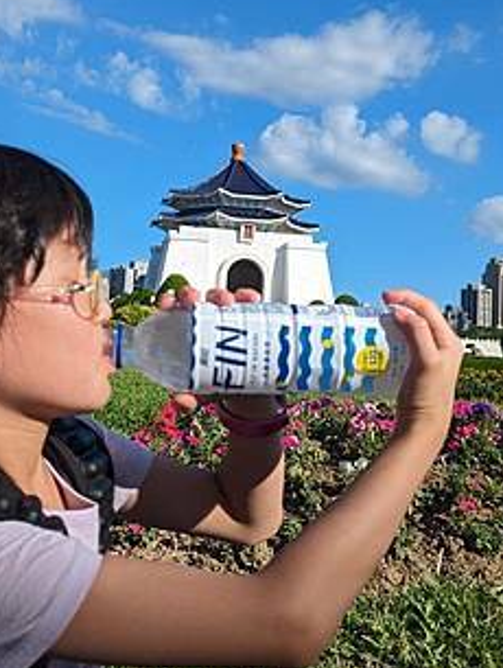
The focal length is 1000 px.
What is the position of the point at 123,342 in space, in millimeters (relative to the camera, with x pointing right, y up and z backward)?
(-221, -15, -1719)

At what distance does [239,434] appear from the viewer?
1.81 metres

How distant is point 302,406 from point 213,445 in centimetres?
85

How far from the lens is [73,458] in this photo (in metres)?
1.62

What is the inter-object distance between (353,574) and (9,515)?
413 mm

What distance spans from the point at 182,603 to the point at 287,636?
13cm

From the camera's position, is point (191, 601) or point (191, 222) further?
point (191, 222)

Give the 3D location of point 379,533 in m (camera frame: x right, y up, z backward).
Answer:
(0.15, -0.24, -1.24)

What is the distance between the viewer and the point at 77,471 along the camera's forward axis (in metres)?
1.60

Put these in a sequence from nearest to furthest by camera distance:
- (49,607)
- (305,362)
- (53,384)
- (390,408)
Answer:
1. (49,607)
2. (53,384)
3. (305,362)
4. (390,408)

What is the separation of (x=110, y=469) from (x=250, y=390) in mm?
277

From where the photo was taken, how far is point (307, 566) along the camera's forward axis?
1.19 meters

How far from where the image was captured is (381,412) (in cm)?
558

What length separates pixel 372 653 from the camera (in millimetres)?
3365

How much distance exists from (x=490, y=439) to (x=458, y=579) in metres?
1.24

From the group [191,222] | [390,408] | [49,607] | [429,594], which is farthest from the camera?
[191,222]

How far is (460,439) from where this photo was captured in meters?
5.18

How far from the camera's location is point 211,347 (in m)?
1.76

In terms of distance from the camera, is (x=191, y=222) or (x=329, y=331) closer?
(x=329, y=331)

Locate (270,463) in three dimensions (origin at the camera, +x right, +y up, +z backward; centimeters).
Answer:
(3, -23, -183)

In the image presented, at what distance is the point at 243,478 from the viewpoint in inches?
71.6

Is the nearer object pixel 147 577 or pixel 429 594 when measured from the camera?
pixel 147 577

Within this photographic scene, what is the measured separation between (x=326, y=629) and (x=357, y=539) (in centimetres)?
11
